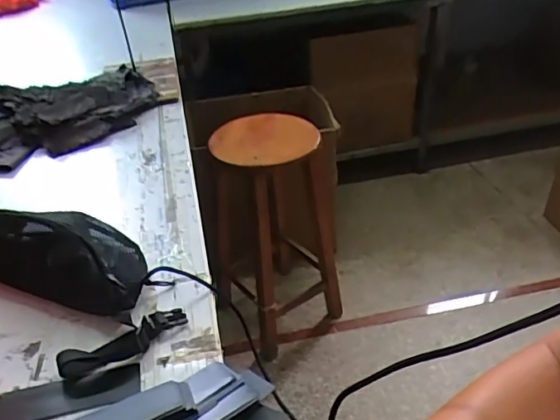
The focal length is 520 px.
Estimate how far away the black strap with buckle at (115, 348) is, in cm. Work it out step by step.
Edge pixels: (58, 370), (186, 317)
Physical size ≈ 15.6 cm
Size in pixels = sqrt((186 - 58)^2 + (370 - 317)^2) = 139 px
Depth = focal length * physical size / size in pixels = 520 * 15.6 / 139 = 58.4 cm
